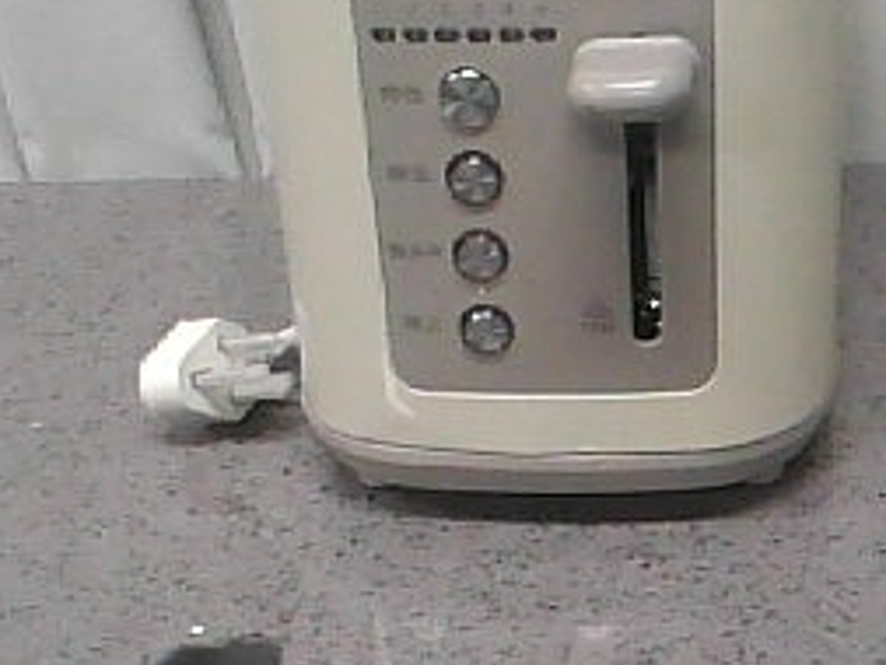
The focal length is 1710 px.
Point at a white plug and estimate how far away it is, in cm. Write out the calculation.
Location: (204, 372)
Opposite edges: (141, 371), (274, 371)
Size in pixels = 274 - 141 = 133 px
Actual size ~ 3.8 cm
Distance from the camera = focal length * actual size / size in pixels = 1710 * 3.8 / 133 = 48.9 cm
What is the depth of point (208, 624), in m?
0.435
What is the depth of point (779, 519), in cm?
46.6
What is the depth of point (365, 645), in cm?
42.5
